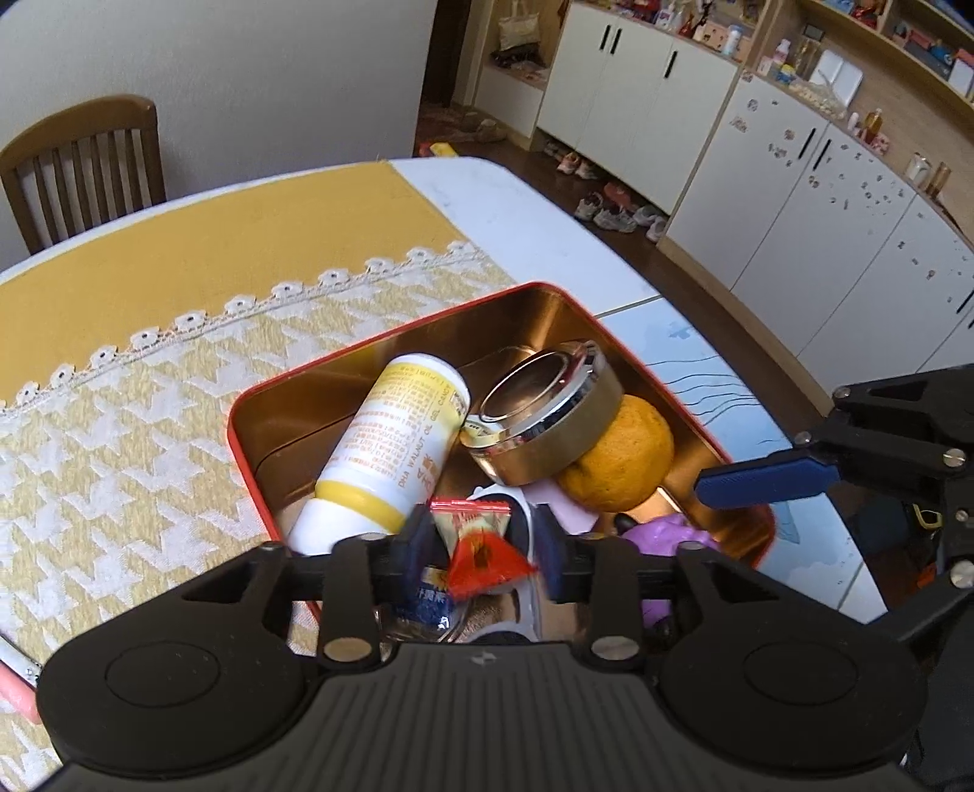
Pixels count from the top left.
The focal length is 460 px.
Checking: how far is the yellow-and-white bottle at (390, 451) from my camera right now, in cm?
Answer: about 17.0 centimetres
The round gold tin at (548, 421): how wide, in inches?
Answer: about 2.8 inches
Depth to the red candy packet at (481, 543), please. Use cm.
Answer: about 13.4 centimetres
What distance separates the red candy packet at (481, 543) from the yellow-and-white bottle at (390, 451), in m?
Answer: about 0.056 metres
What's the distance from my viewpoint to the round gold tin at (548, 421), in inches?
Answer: about 6.9 inches
